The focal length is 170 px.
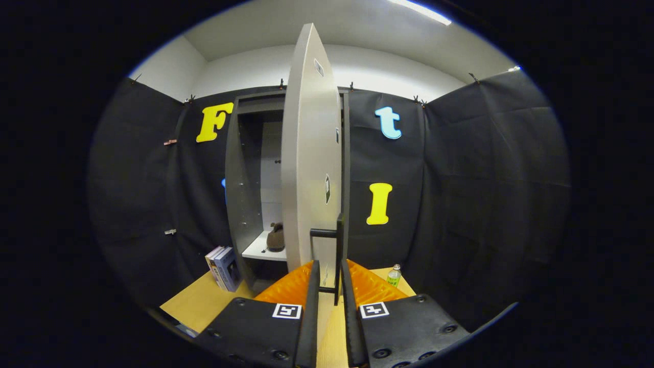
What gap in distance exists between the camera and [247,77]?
82.6 centimetres

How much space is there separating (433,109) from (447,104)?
0.144m

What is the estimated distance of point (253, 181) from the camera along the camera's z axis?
64.5 centimetres

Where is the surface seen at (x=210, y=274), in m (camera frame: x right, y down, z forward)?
(-0.706, 0.564, 0.663)

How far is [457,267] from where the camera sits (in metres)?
0.663

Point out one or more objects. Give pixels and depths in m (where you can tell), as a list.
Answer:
- cabinet (246, 193): 0.571 m
- brown shoe (276, 238): 0.529 m
- small bottle (394, 275): 0.598 m
- white shelf (258, 248): 0.543 m
- door handle (336, 256)
- wooden table (199, 301)

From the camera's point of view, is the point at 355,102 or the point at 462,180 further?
the point at 355,102

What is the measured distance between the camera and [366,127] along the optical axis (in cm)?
95.4

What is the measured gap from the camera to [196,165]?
2.611 feet

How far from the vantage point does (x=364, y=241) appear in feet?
3.385

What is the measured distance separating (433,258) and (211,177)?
1.514m

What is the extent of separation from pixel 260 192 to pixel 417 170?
3.179 feet

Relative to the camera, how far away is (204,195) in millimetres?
816

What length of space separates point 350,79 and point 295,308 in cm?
130.8

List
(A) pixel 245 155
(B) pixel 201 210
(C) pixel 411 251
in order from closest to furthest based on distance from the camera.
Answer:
(A) pixel 245 155, (B) pixel 201 210, (C) pixel 411 251

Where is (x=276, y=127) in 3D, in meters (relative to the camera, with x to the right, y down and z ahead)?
(-0.260, -0.341, 0.708)

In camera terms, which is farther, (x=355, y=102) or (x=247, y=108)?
(x=355, y=102)

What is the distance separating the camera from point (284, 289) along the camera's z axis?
0.300 feet
